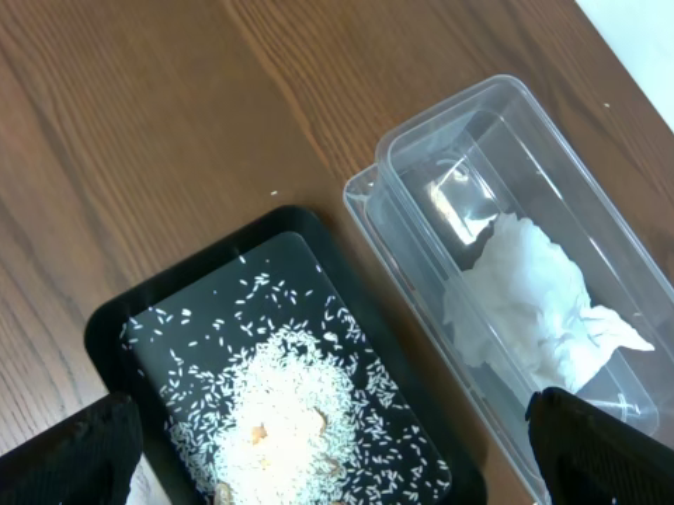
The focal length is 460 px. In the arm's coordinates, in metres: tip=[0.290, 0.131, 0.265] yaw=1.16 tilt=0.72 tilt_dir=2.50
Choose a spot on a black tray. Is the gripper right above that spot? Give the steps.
Black tray: pixel (118, 365)
Spot straight below the gripper: (262, 376)
Offset right in the image ~ -0.108 m
Offset up in the image ~ 0.007 m
Image right, in the arm's axes = (cos(yaw), sin(yaw)) = (cos(1.16), sin(1.16)) = (0.399, 0.917)
Image up, in the arm's axes = (-sin(yaw), cos(yaw)) = (-0.917, 0.399)
Move = offset right * image right + offset up * image up = -0.108 * (0.399, 0.917) + 0.007 * (-0.917, 0.399) = (-0.050, -0.096) m
Goal = tip + move = (0.290, 0.131) + (-0.050, -0.096) = (0.240, 0.035) m
Length of the move = sqrt((-0.050)**2 + (-0.096)**2) = 0.108 m
Lined up (within 0.02 m)? 0.108 >= 0.02, so no
